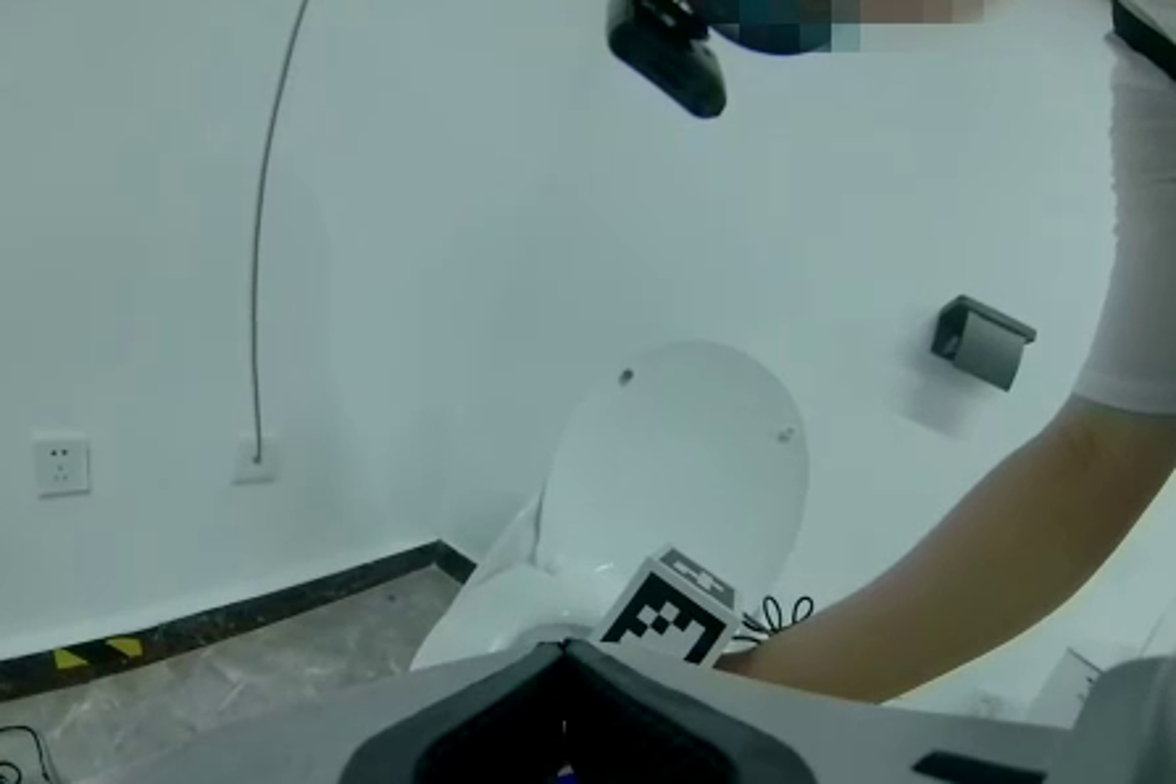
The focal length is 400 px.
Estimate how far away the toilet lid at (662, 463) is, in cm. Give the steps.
True span ≈ 36.7 cm
Edge pixels: (555, 457), (805, 473)
Apparent span = √((805 - 555)² + (473 - 457)²) = 251 px
Depth = focal length · true span / apparent span = 400 · 36.7 / 251 = 58.5 cm
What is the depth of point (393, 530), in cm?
105.7
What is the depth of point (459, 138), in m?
0.73
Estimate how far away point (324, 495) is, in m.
0.83
